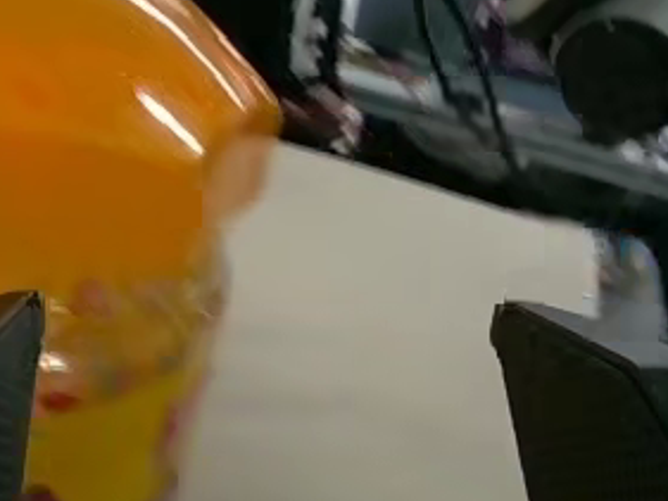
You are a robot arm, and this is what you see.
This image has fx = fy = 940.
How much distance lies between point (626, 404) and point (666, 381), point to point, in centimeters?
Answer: Roughly 0.4 cm.
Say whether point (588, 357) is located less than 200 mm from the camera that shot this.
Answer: Yep.
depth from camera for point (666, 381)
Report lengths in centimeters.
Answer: Roughly 7.8 cm.
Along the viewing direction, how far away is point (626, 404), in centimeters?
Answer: Roughly 7.8 cm.
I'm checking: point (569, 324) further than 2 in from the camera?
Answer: Yep.
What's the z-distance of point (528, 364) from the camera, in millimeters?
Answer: Roughly 101 mm.
